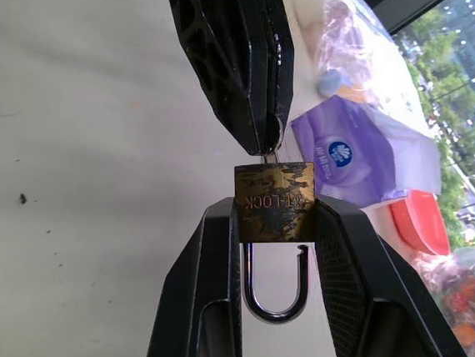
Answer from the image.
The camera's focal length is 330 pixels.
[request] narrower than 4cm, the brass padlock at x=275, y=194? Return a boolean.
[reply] True
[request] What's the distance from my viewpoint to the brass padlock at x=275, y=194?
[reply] Its depth is about 9.5cm.
